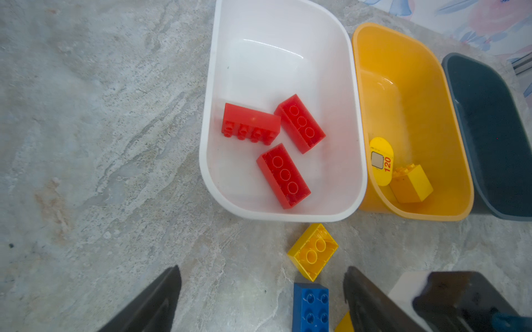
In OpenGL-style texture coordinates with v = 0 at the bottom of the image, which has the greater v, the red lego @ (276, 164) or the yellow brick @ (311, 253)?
The red lego.
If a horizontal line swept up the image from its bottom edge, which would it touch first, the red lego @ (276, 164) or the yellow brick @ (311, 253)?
The yellow brick.
